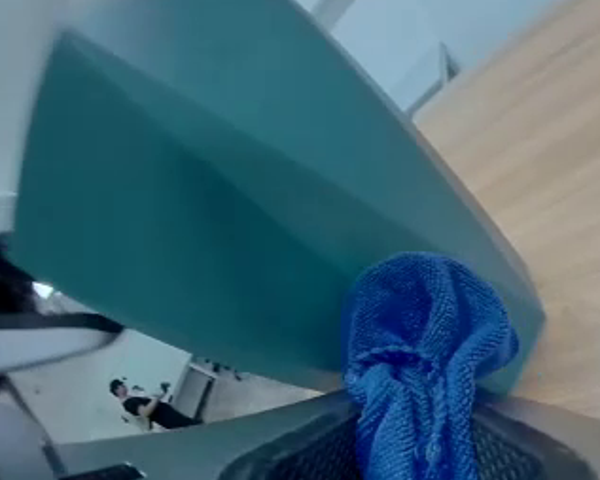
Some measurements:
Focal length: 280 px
The range from the camera to the blue cloth @ (x=423, y=375) is 0.08 m.
The point at (x=599, y=299) and the point at (x=536, y=420) differ in depth, and the closer of them is the point at (x=536, y=420).
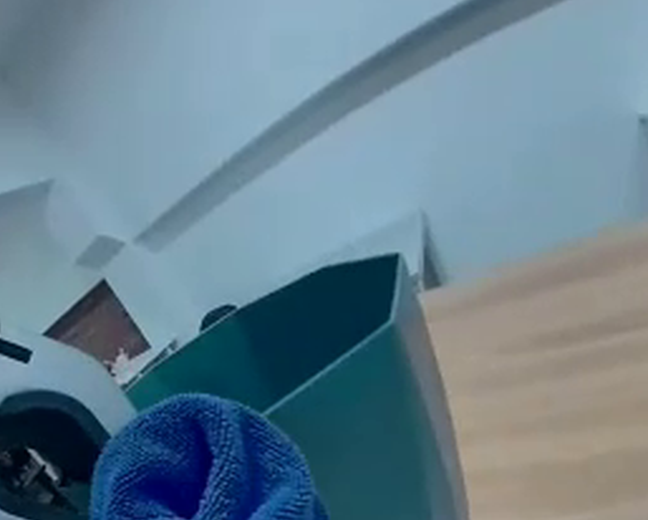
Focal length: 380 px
The range from the camera to the bin @ (x=329, y=392) is 0.12 m.
The point at (x=485, y=170) and the point at (x=190, y=230) differ in depth, and the closer of them is the point at (x=485, y=170).
